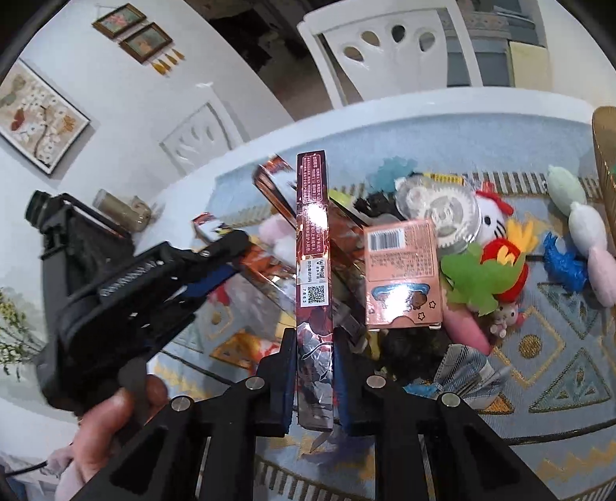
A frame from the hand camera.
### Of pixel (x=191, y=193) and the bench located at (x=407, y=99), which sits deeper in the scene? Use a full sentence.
In this photo, of pixel (x=191, y=193) and the bench located at (x=407, y=99), the more distant one is pixel (x=191, y=193).

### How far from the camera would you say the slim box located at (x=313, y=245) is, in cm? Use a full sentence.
The slim box located at (x=313, y=245) is at a depth of 12.7 centimeters.

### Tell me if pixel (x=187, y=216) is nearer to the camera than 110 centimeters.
yes

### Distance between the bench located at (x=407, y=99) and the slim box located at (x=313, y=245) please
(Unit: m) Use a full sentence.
From the bench located at (x=407, y=99) to the slim box located at (x=313, y=245) it is 0.295 meters.

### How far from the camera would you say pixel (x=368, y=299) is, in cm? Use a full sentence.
In this image, the depth of pixel (x=368, y=299) is roughly 12.5 centimeters.

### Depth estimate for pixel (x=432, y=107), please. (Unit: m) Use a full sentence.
The estimated depth of pixel (x=432, y=107) from the camera is 0.243 meters.

